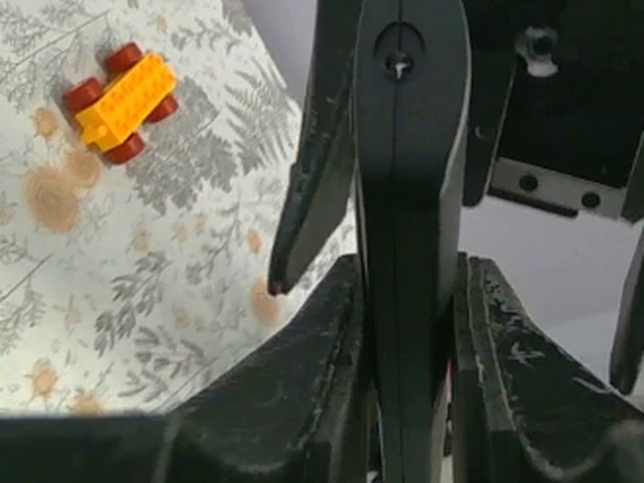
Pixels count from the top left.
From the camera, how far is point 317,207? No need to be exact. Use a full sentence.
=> Point 317,207 is at a depth of 21 cm.
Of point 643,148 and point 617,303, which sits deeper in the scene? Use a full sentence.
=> Looking at point 643,148 and point 617,303, the one further back is point 617,303.
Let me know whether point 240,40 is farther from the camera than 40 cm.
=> Yes
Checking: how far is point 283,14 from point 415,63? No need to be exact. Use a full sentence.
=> The segment joining point 283,14 and point 415,63 has a length of 81 cm.
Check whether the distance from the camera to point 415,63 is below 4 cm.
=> No
